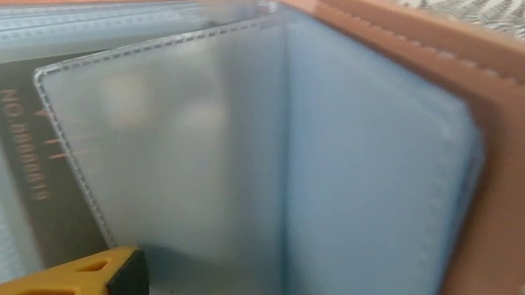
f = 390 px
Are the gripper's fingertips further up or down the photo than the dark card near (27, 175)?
down
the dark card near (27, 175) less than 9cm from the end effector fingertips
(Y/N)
Y
